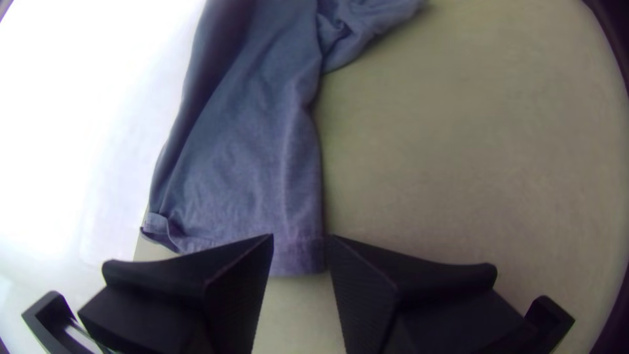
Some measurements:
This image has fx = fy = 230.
In three-dimensional space, how far apart are the shirt at [256, 164] and the spot at pixel [176, 187]?
(a) 10.5 centimetres (b) 17.5 centimetres
a
I'd like to know how much farther the shirt at [256, 164] is than the spot at pixel [198, 259] from where the camera is.
(a) 11.2 centimetres (b) 23.9 centimetres
a
In this picture, how far from the camera is the spot at pixel [305, 334]?
(a) 40.3 centimetres (b) 10.9 centimetres (c) 77.6 centimetres (d) 20.9 centimetres
b
How far off is the spot at pixel [381, 147] from whoever took this picture?
(a) 6.9 centimetres (b) 12.7 centimetres
b
